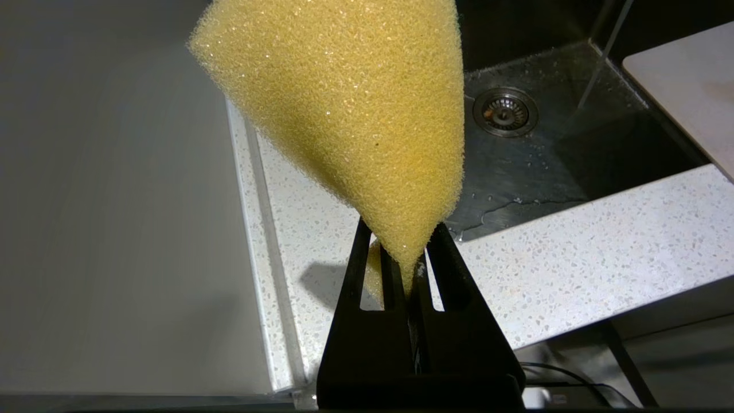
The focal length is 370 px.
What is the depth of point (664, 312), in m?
0.778
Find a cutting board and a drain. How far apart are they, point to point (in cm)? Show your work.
Cutting board: at (681, 70), depth ≈ 43.6 cm
Drain: at (506, 110), depth ≈ 69.9 cm
Difference across the image ≈ 11.4 cm
Depth difference = 69.9 - 43.6 = 26.3 cm
Straight-line distance = sqrt(difference across the image^2 + depth difference^2) = sqrt(11.4^2 + 26.3^2) = 28.7 cm
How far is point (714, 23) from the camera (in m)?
0.502
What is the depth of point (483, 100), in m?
0.717
